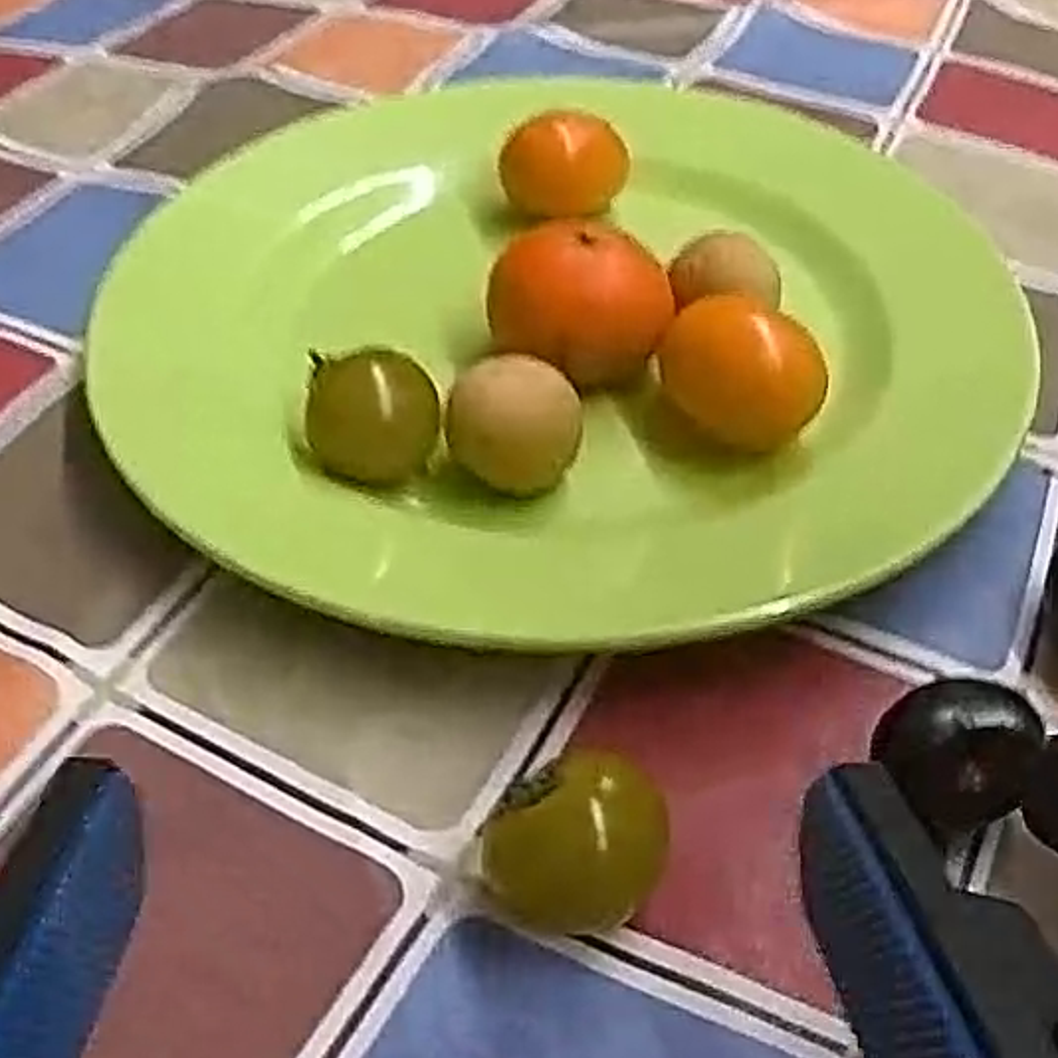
checking depth order, the green tomato located at [577, 841] or the green plate located at [357, 224] nearer the camera?
green tomato
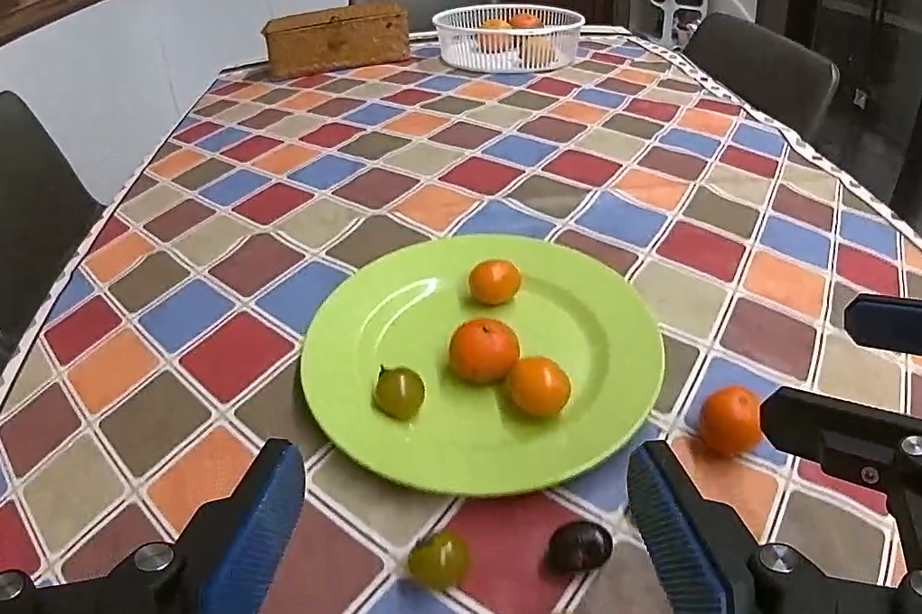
checking depth order, the small orange located at [730, 430] or the green plate located at [399, 311] nearer the camera?
small orange
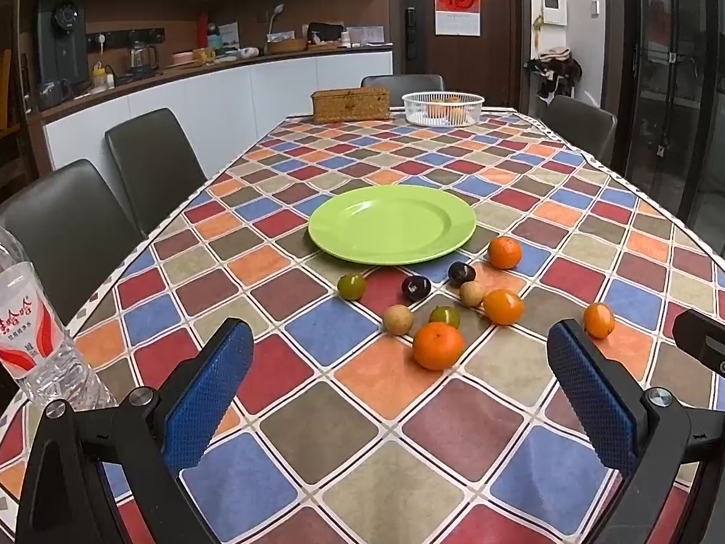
checking depth order, the brown woven box located at [367, 103] or the yellowish fruit located at [399, 319] nearer the camera?
yellowish fruit
